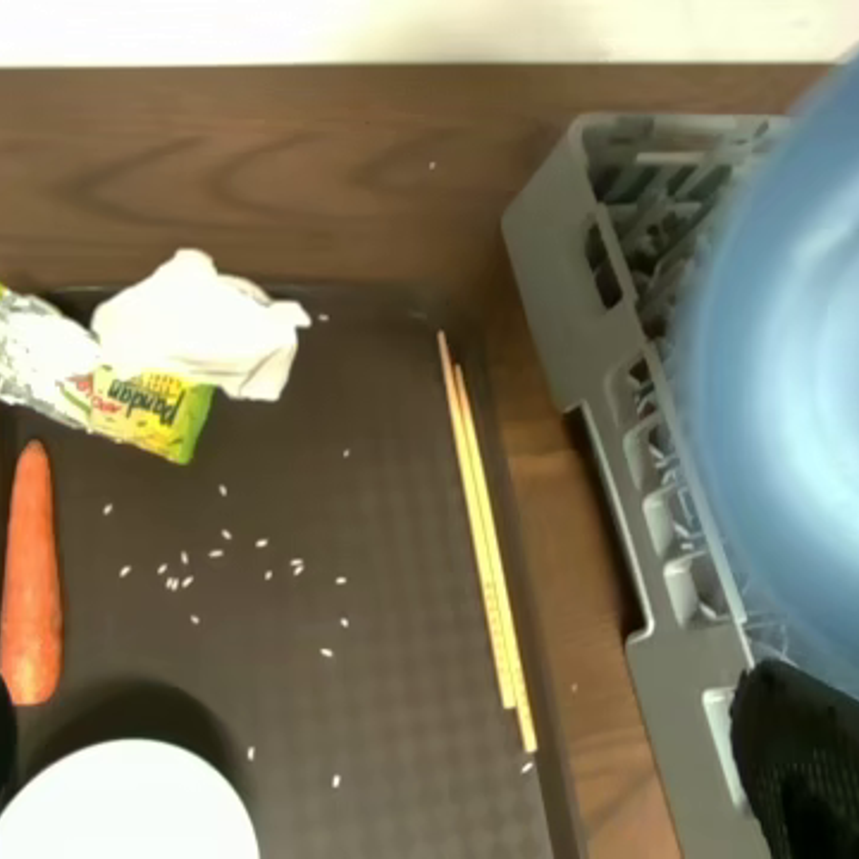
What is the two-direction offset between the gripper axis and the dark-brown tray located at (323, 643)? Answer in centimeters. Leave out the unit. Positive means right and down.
-2.9, 22.5
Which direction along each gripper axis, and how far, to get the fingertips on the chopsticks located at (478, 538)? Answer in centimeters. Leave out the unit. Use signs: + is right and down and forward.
6.3, 19.7, 32.8
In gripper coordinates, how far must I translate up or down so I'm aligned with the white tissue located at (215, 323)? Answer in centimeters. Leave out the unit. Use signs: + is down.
7.1
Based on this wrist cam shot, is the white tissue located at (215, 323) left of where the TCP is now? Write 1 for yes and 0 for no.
1
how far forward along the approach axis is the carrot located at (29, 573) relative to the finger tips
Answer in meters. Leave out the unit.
0.244
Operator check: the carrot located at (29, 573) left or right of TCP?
left
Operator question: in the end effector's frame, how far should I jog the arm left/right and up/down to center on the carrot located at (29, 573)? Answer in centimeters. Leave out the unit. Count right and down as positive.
-17.3, 16.3
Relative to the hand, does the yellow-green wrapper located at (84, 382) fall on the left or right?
left
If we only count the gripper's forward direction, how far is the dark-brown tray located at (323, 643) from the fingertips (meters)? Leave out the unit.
0.266
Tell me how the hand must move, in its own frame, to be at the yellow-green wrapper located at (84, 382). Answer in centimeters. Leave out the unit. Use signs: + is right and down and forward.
-16.3, 9.5, 33.0
